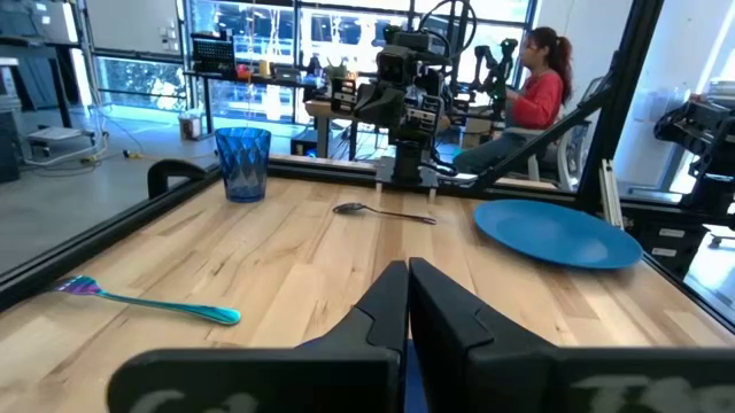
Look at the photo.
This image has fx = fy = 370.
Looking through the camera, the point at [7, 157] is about 9 feet away.
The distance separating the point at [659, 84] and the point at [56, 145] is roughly 18 feet.
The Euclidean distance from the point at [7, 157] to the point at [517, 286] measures 12 feet.
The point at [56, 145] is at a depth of 11 feet.
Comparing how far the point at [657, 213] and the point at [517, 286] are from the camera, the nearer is the point at [517, 286].
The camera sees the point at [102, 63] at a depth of 14 feet.
